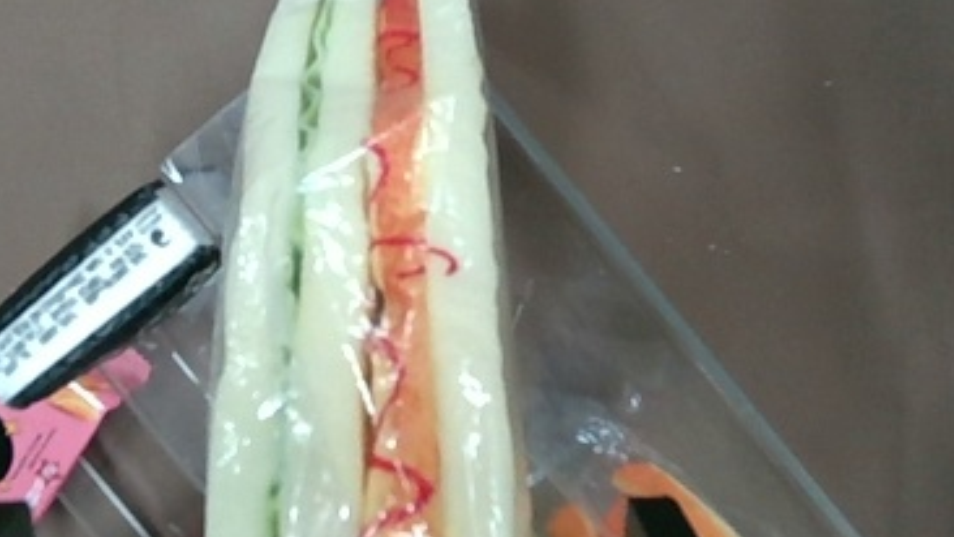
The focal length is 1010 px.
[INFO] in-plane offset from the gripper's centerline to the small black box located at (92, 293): left: 74 millimeters, up: 3 millimeters
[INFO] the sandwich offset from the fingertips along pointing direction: 26 millimeters
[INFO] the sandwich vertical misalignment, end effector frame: up: 23 millimeters
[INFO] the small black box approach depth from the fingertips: 117 millimeters
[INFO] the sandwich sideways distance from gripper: right: 3 millimeters
